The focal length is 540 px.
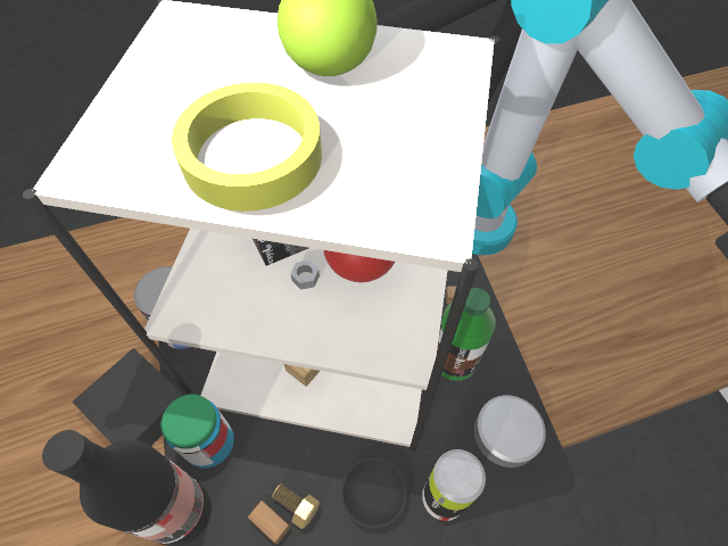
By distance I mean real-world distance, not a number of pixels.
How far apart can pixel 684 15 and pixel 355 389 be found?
8.002ft

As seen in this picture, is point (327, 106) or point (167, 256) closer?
point (327, 106)

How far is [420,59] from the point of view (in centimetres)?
42.9

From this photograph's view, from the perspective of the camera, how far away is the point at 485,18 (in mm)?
2278

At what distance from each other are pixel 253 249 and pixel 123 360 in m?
0.269

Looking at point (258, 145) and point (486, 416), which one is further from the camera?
point (486, 416)

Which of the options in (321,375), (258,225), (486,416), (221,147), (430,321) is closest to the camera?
(258,225)

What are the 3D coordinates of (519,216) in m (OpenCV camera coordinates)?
(0.260, -0.094, 0.898)

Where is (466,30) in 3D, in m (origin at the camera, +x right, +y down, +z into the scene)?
(0.429, -1.011, 2.235)

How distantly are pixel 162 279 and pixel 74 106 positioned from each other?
163.8 centimetres

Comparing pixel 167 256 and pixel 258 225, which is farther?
pixel 167 256

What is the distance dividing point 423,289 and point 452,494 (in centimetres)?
20.8

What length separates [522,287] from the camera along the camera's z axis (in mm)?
825

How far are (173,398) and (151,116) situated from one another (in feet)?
1.335

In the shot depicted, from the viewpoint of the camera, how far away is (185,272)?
22.56 inches

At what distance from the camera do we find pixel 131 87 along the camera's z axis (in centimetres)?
41.0

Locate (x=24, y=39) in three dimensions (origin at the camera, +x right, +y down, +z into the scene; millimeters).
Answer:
(-1389, -956, 2196)

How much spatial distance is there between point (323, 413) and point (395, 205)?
1.419ft

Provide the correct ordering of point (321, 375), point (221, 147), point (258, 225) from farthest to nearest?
point (321, 375) > point (221, 147) > point (258, 225)

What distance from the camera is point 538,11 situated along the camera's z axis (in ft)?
1.703

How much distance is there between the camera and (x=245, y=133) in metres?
0.384

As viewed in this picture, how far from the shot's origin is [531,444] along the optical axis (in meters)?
0.663

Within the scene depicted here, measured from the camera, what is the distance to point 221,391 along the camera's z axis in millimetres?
724
